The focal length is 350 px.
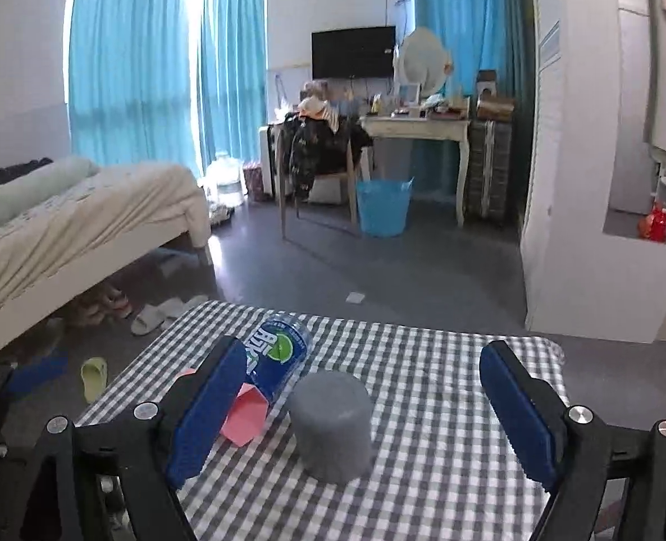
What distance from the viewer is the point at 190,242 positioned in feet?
5.885

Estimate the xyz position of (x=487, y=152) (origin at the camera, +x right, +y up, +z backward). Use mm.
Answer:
(973, 744, -1955)

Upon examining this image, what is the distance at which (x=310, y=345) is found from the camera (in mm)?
438

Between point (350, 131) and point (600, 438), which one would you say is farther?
point (350, 131)

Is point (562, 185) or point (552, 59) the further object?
point (552, 59)

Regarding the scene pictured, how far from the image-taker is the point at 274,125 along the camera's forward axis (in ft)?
8.430

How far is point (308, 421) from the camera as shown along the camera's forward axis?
0.255 m

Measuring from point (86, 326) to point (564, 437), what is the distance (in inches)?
71.31

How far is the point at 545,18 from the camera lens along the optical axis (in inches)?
39.69

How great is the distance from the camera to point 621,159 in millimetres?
777

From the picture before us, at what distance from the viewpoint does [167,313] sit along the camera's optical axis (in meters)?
1.391

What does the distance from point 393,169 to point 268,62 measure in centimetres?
159.9

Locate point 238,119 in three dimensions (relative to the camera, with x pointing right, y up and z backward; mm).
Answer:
(-1008, 1544, -3274)

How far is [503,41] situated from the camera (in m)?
1.861

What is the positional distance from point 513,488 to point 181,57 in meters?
4.018

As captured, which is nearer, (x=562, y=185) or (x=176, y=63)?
(x=562, y=185)

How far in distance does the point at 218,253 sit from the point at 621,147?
2.074 m

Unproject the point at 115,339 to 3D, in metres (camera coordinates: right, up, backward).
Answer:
(-0.951, -0.312, -1.274)

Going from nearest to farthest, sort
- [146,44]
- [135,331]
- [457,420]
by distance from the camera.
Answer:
[457,420] < [135,331] < [146,44]

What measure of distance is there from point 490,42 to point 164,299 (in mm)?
2679

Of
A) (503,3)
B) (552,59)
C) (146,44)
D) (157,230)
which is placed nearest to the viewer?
(552,59)

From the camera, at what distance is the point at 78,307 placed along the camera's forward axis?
4.400 feet

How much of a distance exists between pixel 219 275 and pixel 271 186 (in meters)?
1.312
